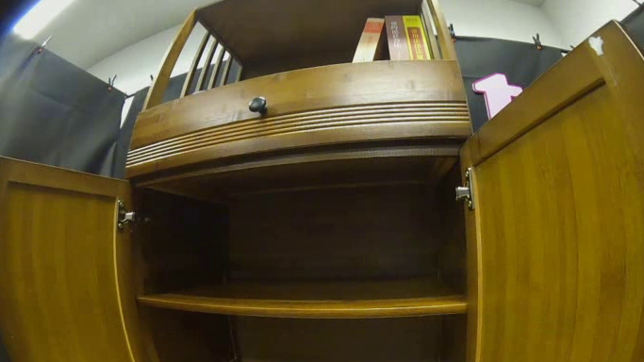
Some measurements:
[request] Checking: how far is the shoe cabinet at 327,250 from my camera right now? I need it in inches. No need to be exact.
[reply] 29 inches
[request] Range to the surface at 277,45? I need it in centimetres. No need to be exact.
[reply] 90 centimetres
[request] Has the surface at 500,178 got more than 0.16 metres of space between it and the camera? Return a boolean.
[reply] True
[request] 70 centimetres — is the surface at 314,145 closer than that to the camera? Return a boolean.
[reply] True
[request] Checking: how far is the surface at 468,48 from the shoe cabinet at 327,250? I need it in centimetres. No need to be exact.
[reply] 109 centimetres
